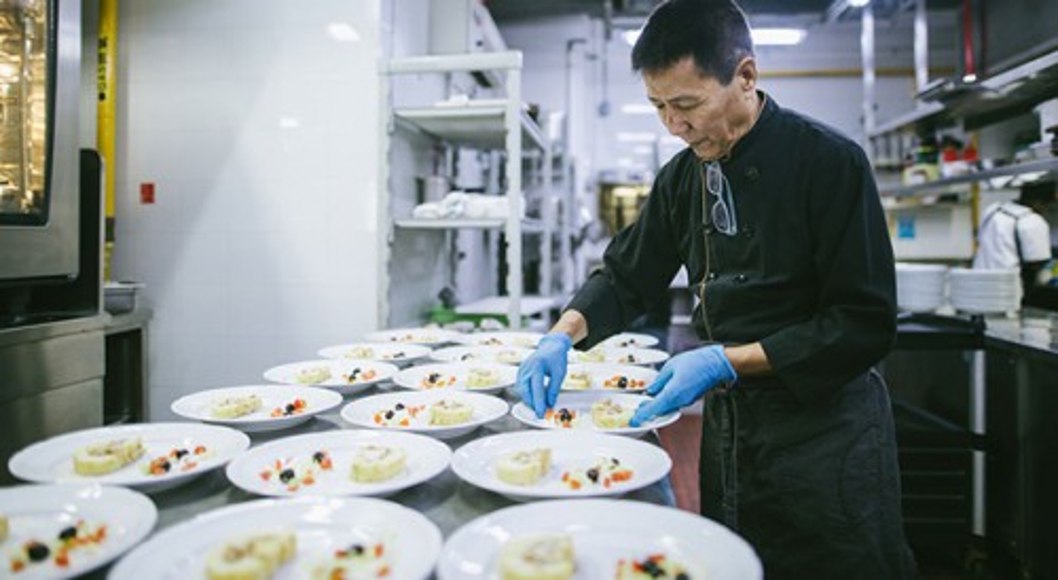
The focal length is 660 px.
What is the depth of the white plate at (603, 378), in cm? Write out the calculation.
Opposite edges: (565, 376), (654, 377)
True size ≈ 26.2 cm
Size in the image = √((654 − 565)² + (377 − 376)²) = 89 px
Depth = focal length × true size ÷ size in the image = 660 × 26.2 ÷ 89 = 194.3 cm
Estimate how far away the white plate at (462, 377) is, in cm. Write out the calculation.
Opposite edges: (395, 376), (515, 381)
True size ≈ 34.9 cm
Size in the image = √((515 − 395)² + (381 − 376)²) = 120 px
Depth = focal length × true size ÷ size in the image = 660 × 34.9 ÷ 120 = 191.9 cm
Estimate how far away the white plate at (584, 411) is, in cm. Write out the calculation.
Opposite edges: (511, 405), (681, 416)
True size ≈ 39.8 cm
Size in the image = √((681 − 511)² + (416 − 405)²) = 170 px
Depth = focal length × true size ÷ size in the image = 660 × 39.8 ÷ 170 = 154.5 cm
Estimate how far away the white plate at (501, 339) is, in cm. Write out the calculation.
Opposite edges: (461, 336), (539, 341)
True size ≈ 31.1 cm
Size in the image = √((539 − 461)² + (341 − 336)²) = 78 px
Depth = focal length × true size ÷ size in the image = 660 × 31.1 ÷ 78 = 263.2 cm
